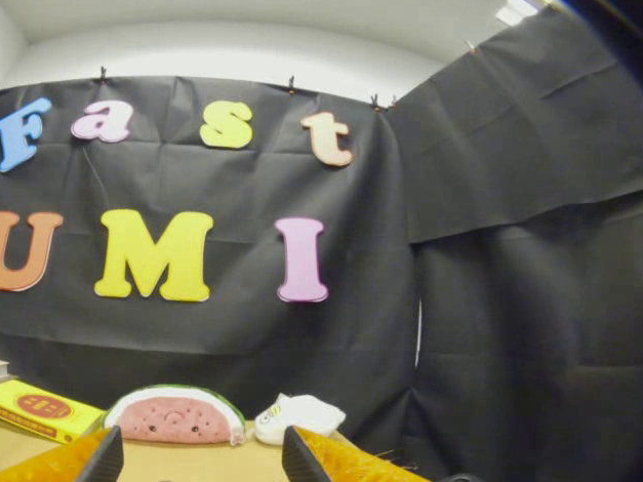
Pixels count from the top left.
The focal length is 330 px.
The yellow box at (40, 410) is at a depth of 38.4 centimetres.
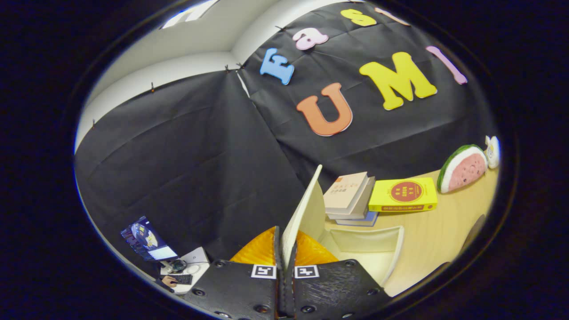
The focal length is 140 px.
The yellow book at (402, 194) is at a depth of 37.9 centimetres.
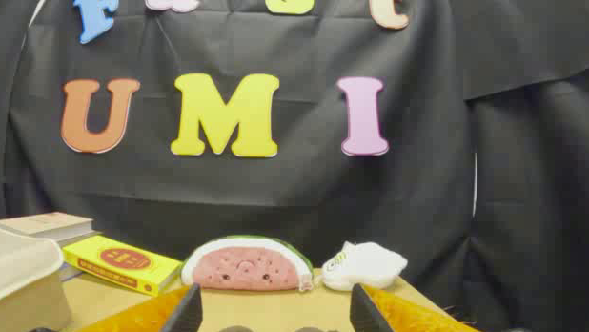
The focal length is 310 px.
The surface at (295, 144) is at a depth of 100.2 centimetres.
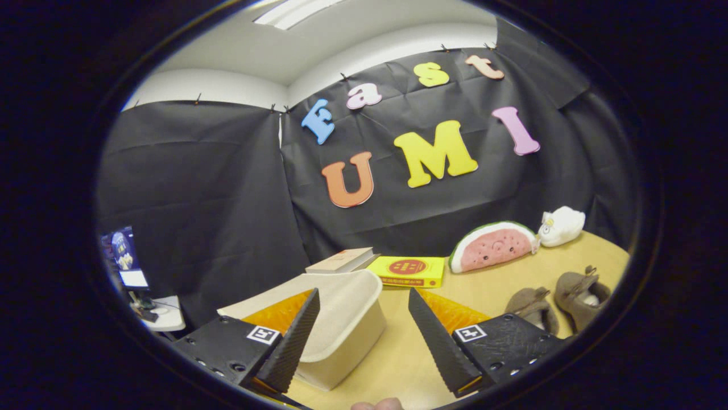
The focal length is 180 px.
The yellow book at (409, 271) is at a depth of 52.1 centimetres.
